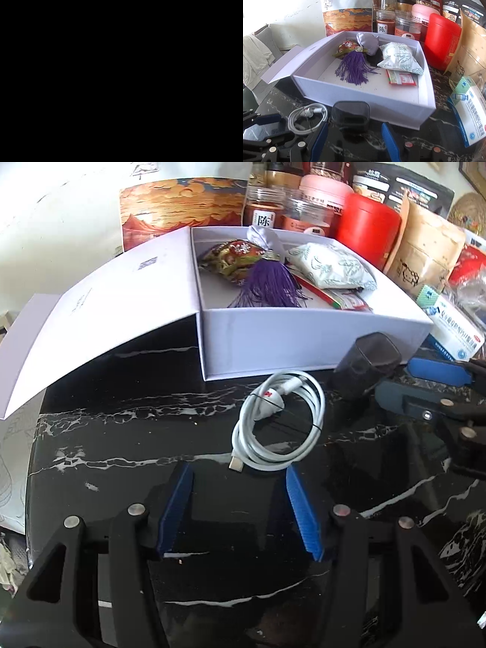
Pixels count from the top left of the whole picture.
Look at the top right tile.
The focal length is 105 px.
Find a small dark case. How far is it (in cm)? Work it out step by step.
Location: (350, 115)
Edge pixels: (331, 113), (369, 117)
Span in the image = sqrt((369 - 331)^2 + (117 - 113)^2) = 38 px
True span ≈ 4.6 cm
Depth = focal length * true span / span in the image = 105 * 4.6 / 38 = 12.7 cm
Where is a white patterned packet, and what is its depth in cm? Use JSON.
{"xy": [399, 59], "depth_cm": 17.3}
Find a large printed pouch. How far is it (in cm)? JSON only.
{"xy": [346, 6], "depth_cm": 22.5}
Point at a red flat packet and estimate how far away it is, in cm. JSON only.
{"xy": [401, 78], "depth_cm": 19.3}
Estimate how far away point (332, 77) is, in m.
0.227
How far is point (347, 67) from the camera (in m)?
0.217
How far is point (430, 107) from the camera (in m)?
0.097
